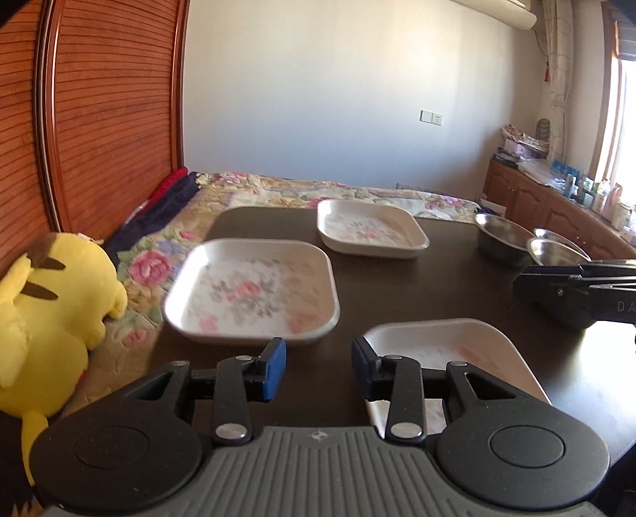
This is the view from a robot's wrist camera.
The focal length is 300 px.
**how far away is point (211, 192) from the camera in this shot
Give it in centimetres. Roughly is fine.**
About 115 cm from the camera.

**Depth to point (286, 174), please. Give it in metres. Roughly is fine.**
The depth is 2.13 m.

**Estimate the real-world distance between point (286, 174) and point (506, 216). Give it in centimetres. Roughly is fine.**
About 168 cm apart.

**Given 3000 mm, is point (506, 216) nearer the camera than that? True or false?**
true

